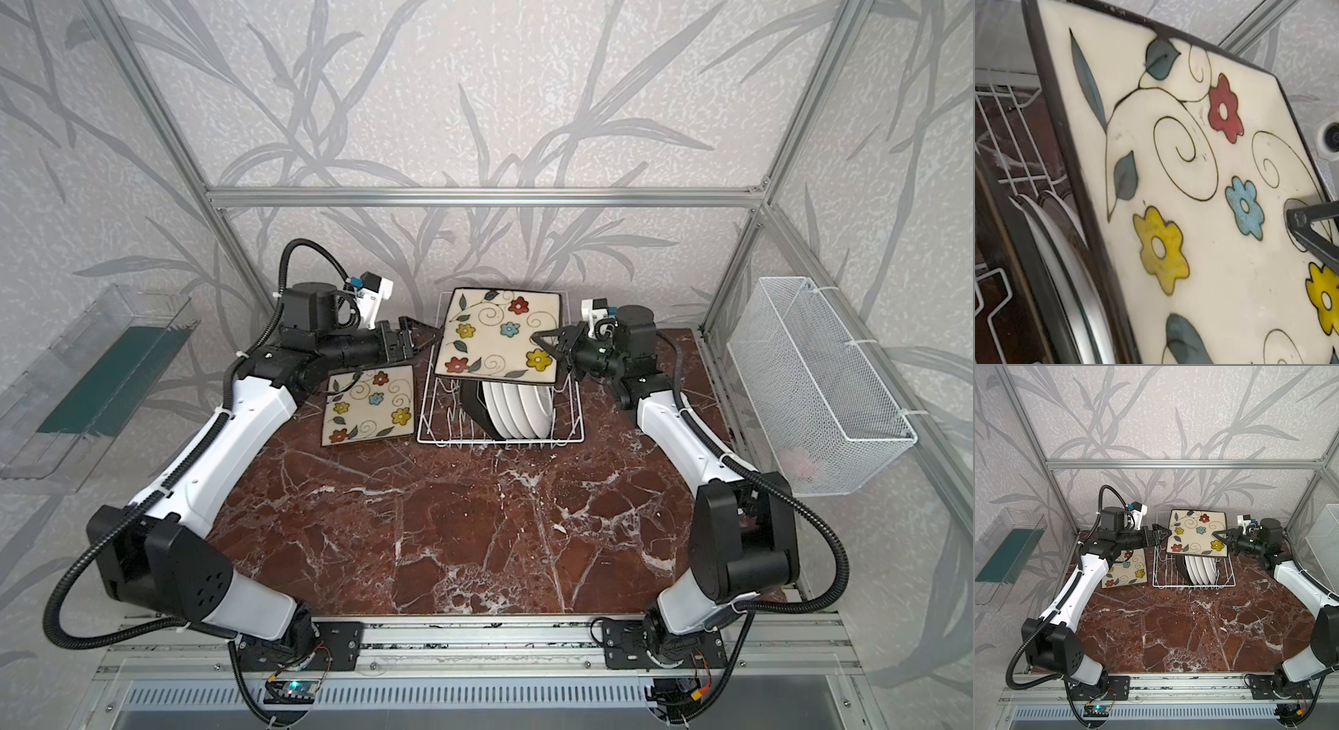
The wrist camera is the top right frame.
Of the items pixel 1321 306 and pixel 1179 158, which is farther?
pixel 1321 306

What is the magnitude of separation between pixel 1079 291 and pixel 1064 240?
38mm

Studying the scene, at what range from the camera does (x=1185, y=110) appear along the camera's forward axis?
21.2 centimetres

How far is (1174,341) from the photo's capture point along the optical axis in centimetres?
14.1

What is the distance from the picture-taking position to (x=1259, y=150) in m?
0.257

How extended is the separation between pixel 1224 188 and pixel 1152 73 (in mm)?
66

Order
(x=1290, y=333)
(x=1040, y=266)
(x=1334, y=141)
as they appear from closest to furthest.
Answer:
1. (x=1290, y=333)
2. (x=1040, y=266)
3. (x=1334, y=141)

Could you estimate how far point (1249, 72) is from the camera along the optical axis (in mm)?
271

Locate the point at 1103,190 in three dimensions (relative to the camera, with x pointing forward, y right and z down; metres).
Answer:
(0.143, -0.019, 0.004)

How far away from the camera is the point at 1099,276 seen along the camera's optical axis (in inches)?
5.04

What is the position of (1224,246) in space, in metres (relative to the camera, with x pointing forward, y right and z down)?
(0.192, 0.033, 0.030)

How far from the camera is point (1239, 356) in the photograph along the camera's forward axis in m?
0.166

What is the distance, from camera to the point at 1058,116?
0.142 m

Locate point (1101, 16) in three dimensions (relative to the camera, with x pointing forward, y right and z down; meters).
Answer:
(0.179, -0.024, -0.065)

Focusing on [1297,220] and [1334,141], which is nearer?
[1297,220]

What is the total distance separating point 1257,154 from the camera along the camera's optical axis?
0.253m

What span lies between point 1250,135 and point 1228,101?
0.026 meters

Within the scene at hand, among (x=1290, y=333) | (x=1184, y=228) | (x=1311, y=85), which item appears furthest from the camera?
(x=1311, y=85)

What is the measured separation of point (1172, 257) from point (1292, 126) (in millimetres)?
174

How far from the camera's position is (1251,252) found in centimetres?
20.8

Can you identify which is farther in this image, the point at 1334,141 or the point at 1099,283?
the point at 1334,141

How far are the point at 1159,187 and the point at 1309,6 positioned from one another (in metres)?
0.701

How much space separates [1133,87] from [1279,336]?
13.4cm
